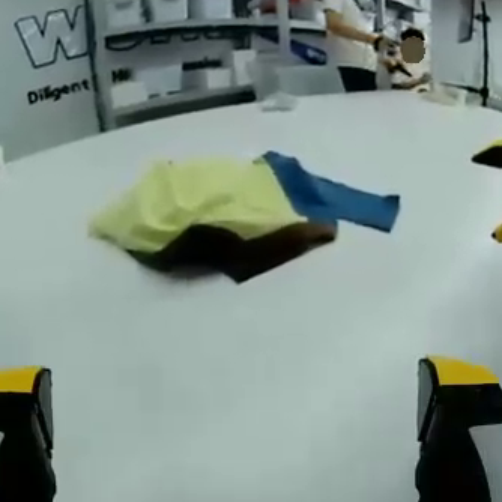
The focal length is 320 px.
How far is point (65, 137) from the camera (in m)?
2.29
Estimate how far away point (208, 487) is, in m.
0.13
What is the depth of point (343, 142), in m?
0.69
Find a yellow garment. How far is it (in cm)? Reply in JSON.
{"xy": [229, 194], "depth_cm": 42.2}
